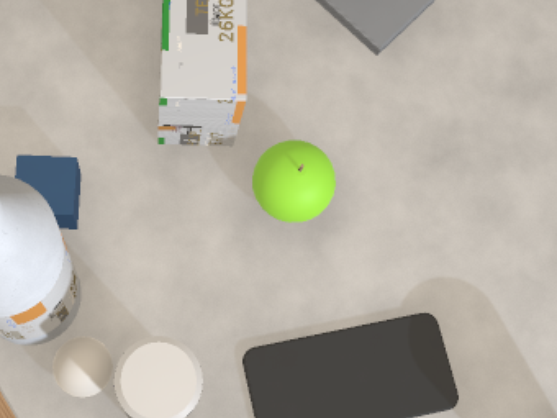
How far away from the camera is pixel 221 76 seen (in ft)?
2.031

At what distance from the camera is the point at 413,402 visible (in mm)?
672

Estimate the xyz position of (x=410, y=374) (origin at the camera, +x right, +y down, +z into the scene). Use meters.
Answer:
(0.096, 0.122, 0.677)

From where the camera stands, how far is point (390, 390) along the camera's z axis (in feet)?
2.204

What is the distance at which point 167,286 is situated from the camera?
676 mm

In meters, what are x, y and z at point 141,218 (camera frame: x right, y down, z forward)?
(-0.106, 0.008, 0.686)

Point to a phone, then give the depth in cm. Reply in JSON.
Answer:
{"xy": [349, 379], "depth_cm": 67.0}

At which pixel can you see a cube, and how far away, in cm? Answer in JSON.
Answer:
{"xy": [54, 184], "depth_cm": 63.8}

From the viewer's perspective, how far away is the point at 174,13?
626 mm

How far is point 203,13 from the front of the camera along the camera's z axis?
629mm

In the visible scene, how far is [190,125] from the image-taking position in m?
0.663

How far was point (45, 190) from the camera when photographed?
0.636m

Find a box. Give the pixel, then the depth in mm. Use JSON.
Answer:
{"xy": [203, 17], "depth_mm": 629}
